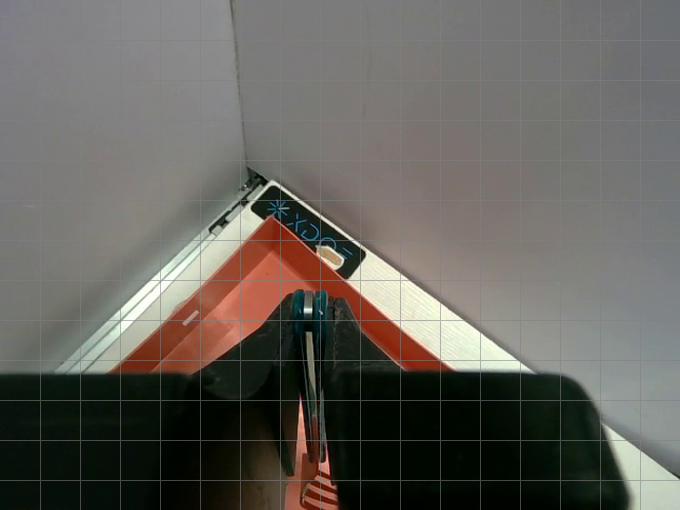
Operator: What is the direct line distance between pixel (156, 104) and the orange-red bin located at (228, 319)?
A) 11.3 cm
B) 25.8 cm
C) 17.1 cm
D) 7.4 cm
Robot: C
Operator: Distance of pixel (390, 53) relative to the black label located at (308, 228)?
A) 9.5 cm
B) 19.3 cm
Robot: B
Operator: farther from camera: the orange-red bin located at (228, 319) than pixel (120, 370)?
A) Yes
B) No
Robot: A
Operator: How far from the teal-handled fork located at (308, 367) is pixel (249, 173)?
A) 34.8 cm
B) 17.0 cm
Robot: A
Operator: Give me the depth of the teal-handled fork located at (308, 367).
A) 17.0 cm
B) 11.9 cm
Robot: B
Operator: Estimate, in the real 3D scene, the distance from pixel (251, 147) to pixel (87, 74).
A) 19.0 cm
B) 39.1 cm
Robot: A
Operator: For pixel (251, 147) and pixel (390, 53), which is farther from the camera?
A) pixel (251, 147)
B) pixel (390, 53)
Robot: A
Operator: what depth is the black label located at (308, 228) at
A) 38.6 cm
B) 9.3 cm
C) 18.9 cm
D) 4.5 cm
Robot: A
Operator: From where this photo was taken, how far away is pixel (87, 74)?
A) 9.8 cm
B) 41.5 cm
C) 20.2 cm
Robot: C
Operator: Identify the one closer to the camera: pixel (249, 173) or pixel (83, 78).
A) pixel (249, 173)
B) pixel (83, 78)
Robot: B
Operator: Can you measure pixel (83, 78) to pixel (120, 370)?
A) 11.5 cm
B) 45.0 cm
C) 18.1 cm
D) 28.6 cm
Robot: C
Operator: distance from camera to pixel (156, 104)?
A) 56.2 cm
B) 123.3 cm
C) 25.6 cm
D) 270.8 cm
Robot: C
